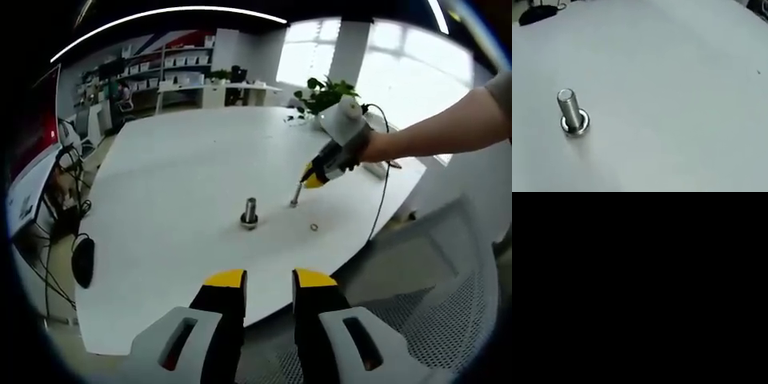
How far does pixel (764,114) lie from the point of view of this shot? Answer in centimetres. 28.4 cm.
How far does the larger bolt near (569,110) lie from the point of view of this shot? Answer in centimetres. 17.4 cm.
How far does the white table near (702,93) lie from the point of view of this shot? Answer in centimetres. 28.7 cm.
